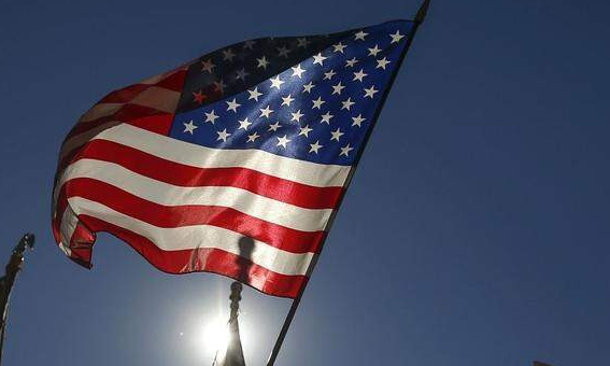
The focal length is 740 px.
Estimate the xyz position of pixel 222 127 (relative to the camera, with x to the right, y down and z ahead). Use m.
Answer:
(-1.08, -0.72, 9.60)

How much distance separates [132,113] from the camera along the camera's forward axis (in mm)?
9731

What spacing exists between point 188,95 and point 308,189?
2.19 m

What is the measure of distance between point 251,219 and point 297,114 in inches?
56.9

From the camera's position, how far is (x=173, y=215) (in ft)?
30.5

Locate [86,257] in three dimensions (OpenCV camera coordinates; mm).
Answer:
(-2825, 967, 9496)

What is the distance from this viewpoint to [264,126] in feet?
31.0

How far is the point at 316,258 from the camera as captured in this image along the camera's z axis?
8.11 m

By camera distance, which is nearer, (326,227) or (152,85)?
(326,227)

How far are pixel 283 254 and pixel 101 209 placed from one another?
8.36ft

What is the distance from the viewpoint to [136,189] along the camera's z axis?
951 centimetres

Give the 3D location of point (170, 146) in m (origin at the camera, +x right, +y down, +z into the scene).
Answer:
(-1.77, -0.47, 9.67)

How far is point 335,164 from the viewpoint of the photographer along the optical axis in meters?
8.84

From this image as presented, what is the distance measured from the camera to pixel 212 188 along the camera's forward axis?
9.35 m

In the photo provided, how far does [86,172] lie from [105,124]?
689 millimetres

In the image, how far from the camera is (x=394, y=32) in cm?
917

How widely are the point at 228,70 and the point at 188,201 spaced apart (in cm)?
182

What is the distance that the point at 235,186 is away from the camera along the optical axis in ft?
30.5

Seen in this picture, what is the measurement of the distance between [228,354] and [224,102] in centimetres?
357
